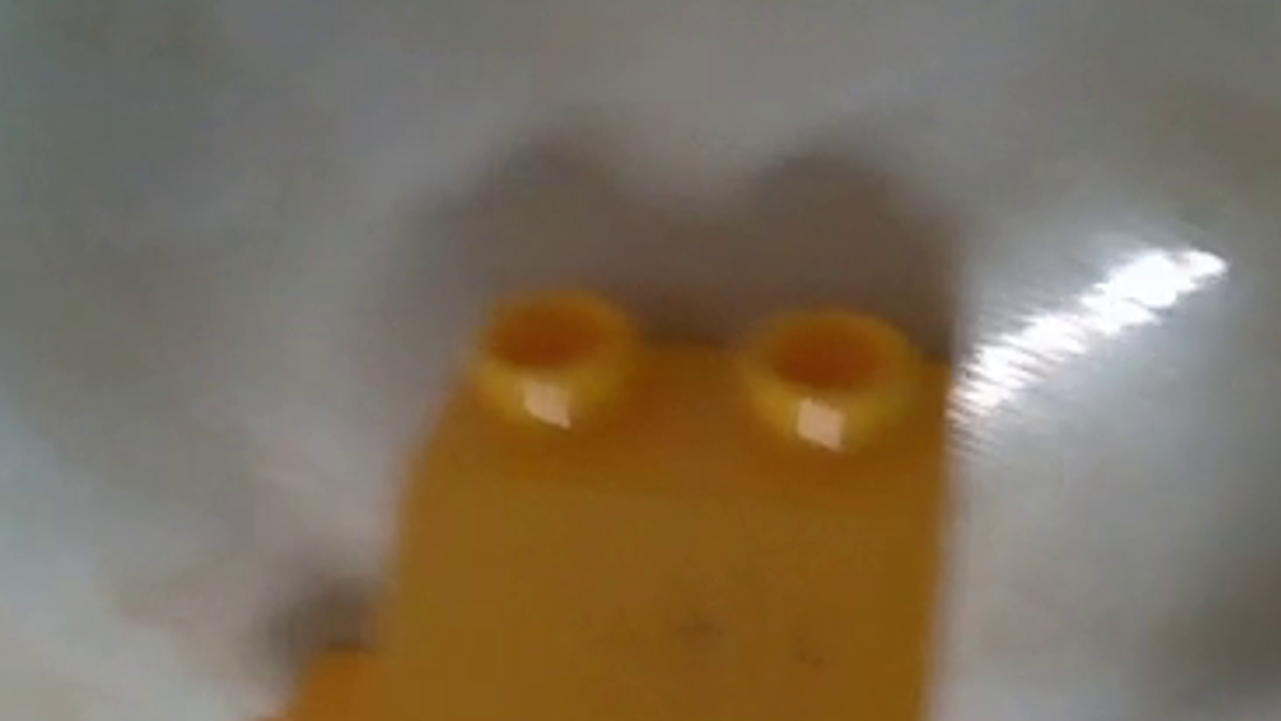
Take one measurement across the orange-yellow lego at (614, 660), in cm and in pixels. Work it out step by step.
Physical size ≈ 3.2 cm
Edge pixels: (370, 639), (928, 689)
Size in pixels = √((928 - 370)² + (689 - 639)²) = 560 px
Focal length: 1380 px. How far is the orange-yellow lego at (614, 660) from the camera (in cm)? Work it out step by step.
Depth = focal length · physical size / size in pixels = 1380 · 3.2 / 560 = 7.9 cm
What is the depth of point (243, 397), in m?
0.10
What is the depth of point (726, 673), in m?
0.07
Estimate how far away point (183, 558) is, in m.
0.11
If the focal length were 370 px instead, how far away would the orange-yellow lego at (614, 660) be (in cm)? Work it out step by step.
Depth = focal length · physical size / size in pixels = 370 · 3.2 / 560 = 2.1 cm
